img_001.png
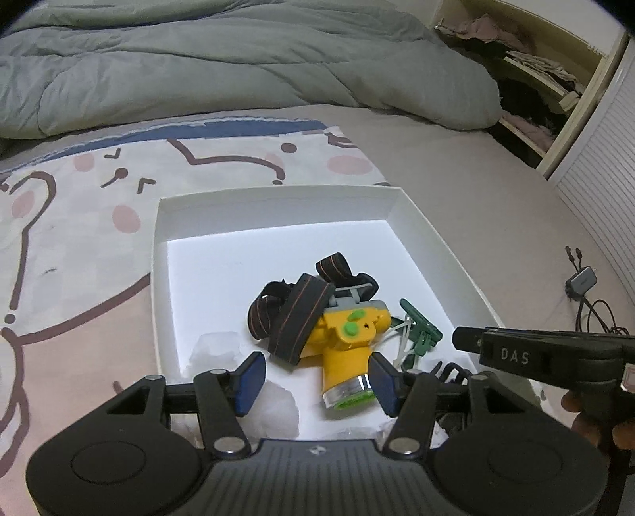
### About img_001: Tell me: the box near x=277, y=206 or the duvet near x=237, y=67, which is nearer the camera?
box

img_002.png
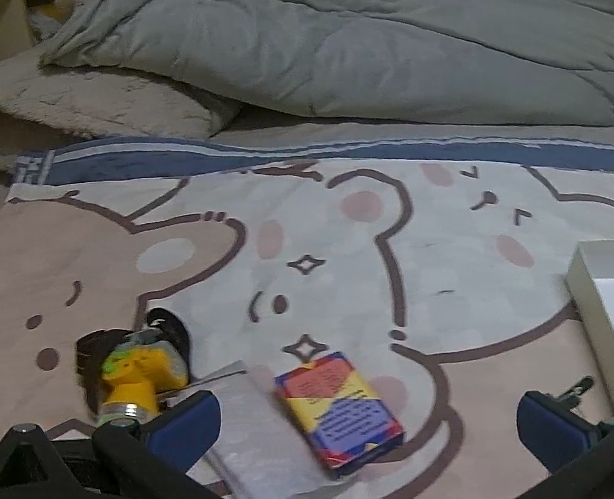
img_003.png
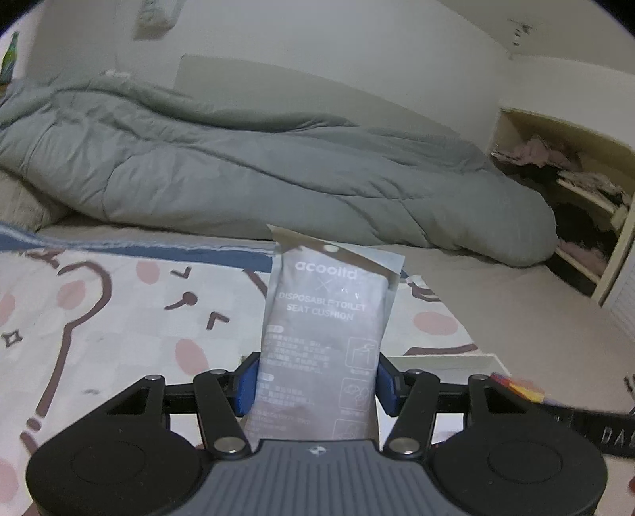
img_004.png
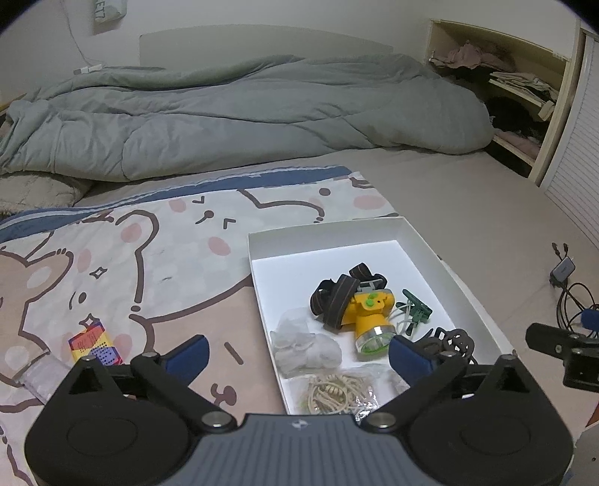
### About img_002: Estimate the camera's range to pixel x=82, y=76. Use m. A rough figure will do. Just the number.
0.55

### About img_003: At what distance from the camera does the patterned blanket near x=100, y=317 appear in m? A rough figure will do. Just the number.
0.25

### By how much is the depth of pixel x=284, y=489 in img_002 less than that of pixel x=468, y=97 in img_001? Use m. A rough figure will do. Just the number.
0.49

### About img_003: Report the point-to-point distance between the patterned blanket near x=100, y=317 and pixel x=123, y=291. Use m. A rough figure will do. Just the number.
0.05

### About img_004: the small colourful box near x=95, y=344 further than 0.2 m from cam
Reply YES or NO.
YES.

